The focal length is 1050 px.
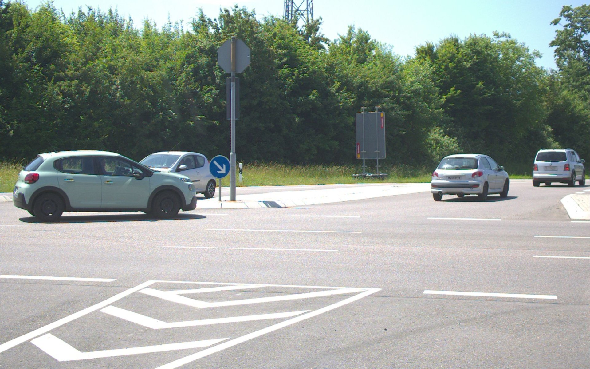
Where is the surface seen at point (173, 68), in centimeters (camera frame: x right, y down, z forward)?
(-683, -634, 5995)

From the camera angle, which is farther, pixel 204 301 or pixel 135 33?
pixel 135 33

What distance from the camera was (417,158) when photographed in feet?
247

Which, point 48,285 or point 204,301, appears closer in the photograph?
point 204,301

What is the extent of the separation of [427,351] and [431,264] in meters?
6.64

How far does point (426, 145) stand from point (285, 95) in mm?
18070

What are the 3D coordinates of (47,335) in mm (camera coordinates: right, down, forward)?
(-2116, 1319, 9062)

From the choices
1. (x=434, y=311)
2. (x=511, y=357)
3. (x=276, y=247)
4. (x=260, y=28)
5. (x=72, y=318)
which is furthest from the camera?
(x=260, y=28)

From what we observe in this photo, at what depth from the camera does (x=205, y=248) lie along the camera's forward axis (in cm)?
1707

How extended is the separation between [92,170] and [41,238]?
16.4 ft

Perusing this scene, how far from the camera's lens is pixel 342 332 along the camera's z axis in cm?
948

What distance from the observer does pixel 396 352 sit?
8.43 m

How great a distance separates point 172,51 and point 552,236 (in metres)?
44.3

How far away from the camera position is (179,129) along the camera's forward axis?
58059mm

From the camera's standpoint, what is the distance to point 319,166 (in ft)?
191

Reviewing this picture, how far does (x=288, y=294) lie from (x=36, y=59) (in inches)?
1938

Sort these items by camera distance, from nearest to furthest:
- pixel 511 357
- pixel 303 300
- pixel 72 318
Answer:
pixel 511 357 < pixel 72 318 < pixel 303 300

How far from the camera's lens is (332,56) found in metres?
70.8

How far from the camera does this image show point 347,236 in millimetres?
19234

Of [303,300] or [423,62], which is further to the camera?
[423,62]

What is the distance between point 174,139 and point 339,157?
39.0ft

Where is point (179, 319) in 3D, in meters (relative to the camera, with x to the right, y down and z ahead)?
(-1.09, 1.33, 10.12)

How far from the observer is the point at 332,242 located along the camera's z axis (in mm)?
18127
